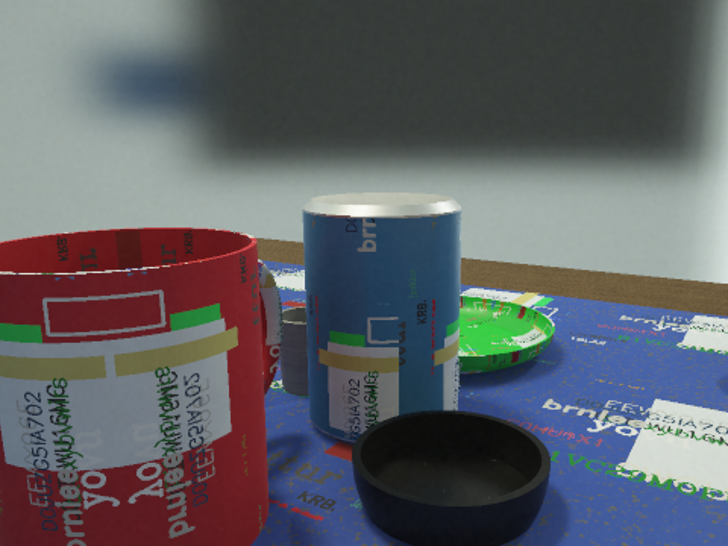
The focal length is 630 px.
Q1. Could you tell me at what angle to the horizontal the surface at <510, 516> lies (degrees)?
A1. 82°

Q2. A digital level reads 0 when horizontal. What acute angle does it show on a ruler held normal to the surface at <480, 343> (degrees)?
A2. 90°

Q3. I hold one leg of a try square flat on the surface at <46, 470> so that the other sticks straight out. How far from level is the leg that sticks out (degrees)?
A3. 0°

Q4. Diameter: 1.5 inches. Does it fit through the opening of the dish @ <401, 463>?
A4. yes

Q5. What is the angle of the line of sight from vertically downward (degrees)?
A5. 78°

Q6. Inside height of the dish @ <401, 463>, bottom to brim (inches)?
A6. 0.6 inches

